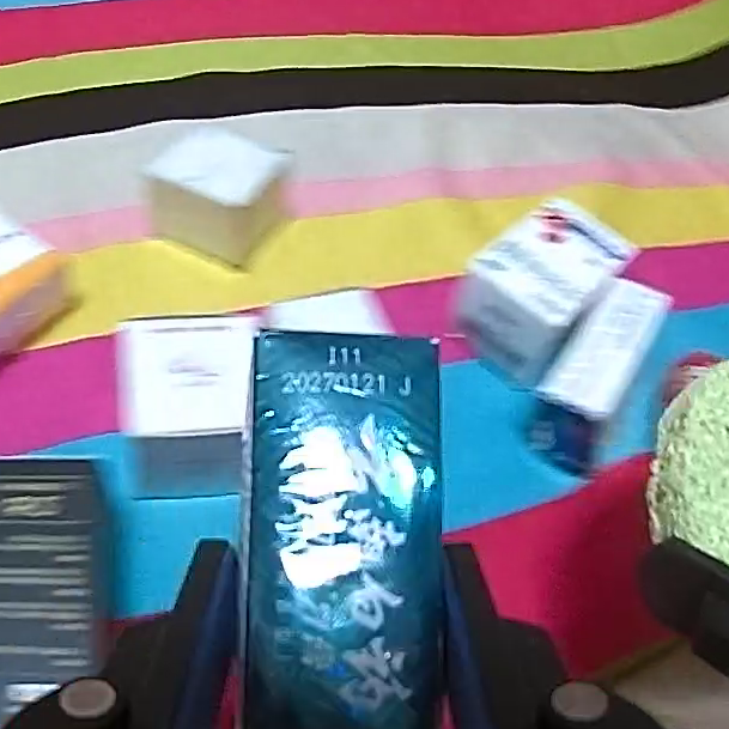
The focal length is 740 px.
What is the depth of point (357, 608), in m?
0.102
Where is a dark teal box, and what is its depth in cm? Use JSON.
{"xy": [342, 546], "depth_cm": 10.5}
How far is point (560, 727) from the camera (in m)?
0.071
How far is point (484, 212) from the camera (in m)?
0.338
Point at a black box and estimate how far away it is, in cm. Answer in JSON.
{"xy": [35, 582], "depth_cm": 16.6}
